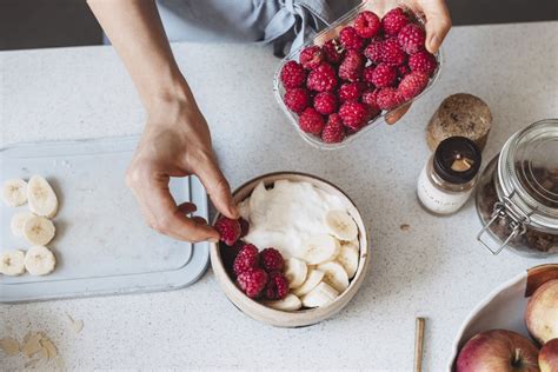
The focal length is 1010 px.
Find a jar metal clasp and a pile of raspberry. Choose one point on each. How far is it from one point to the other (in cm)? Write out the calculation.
Jar metal clasp: pixel (513, 218), depth ≈ 88.3 cm
Pile of raspberry: pixel (358, 74), depth ≈ 88.7 cm
Gap in the image plane ≈ 18.4 cm
Depth gap = 88.7 − 88.3 = 0.4 cm
Straight-line distance = √(gap in the image plane² + depth gap²) = √(18.4² + 0.4²) = 18.4 cm
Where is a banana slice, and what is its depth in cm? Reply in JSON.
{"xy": [41, 197], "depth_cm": 93.2}
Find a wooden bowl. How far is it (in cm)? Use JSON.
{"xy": [300, 313], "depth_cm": 85.4}
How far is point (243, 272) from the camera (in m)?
0.858
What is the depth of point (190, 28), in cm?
103.3
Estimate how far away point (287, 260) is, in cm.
88.9
